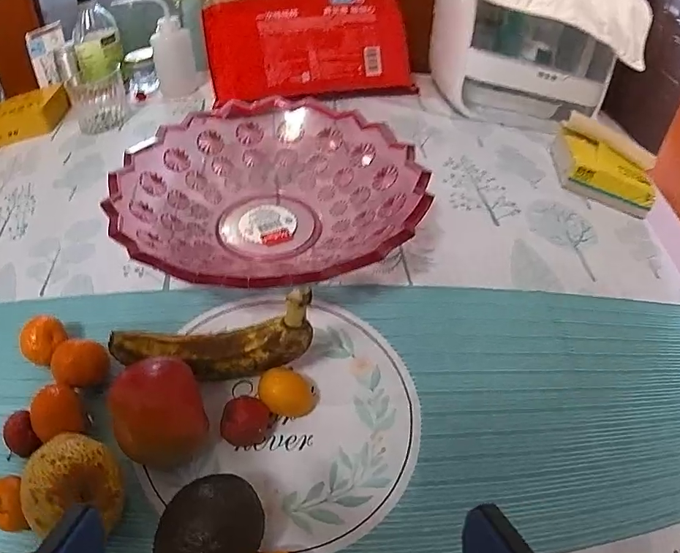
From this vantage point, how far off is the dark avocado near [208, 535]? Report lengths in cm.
19.3
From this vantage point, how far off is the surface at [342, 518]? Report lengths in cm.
24.8
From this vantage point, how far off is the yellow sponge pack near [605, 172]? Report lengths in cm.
49.2
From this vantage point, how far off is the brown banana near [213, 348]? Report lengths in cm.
28.8
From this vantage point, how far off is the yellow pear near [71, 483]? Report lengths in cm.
19.5
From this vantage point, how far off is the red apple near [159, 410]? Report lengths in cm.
22.8
